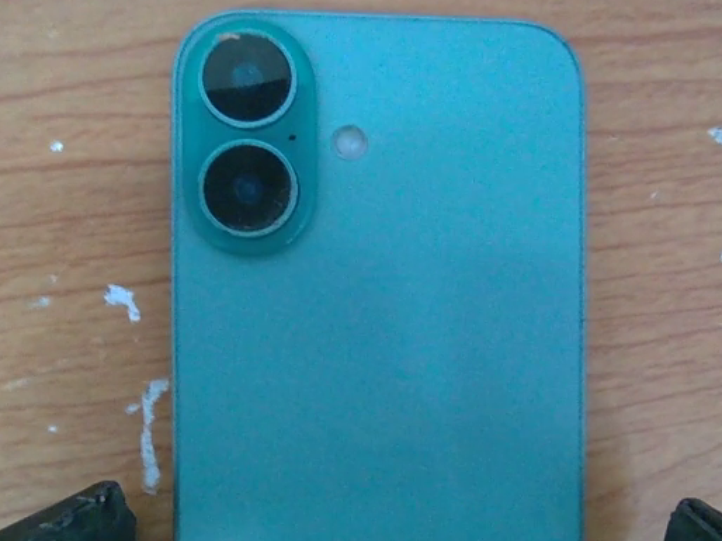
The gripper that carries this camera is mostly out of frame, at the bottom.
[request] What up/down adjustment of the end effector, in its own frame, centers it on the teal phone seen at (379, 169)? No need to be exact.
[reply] up by 5 centimetres
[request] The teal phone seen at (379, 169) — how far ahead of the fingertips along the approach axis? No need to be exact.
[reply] about 2 centimetres
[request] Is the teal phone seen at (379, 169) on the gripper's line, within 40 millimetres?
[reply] no
